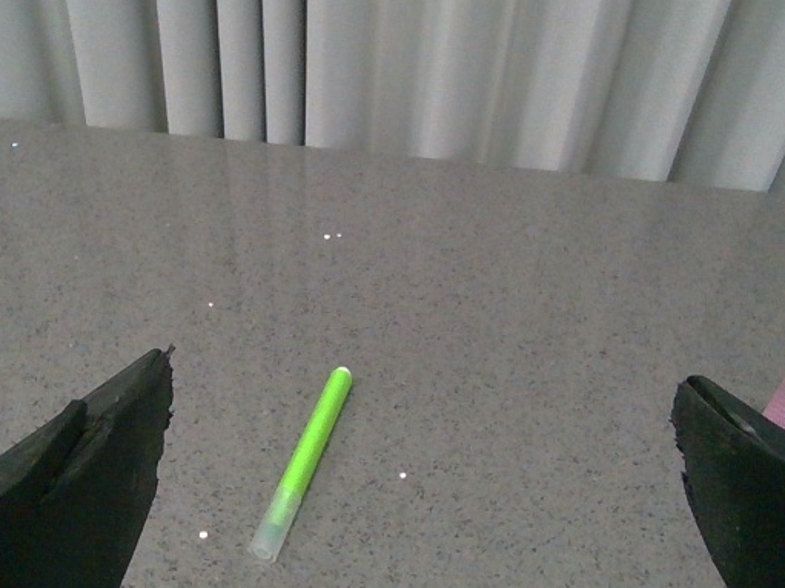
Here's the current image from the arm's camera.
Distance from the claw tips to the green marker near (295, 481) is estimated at 26.3 centimetres.
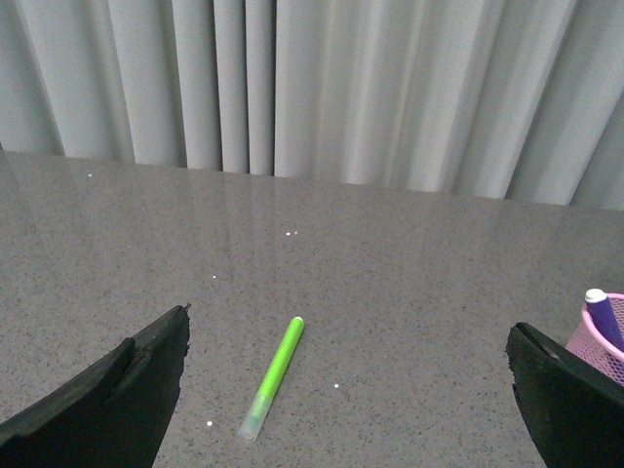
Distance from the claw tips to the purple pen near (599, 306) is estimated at 31.1 centimetres.
